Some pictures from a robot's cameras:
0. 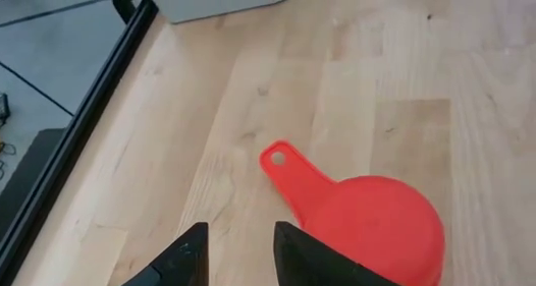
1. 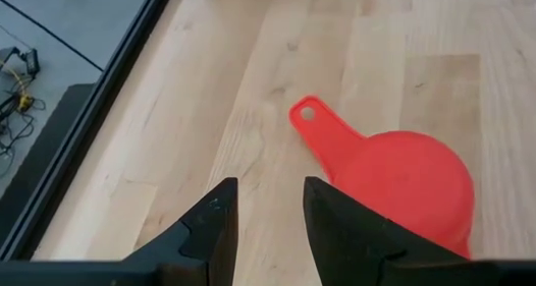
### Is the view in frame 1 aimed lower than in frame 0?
yes

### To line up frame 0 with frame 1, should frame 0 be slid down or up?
up

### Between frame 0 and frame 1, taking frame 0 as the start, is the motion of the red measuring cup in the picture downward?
no

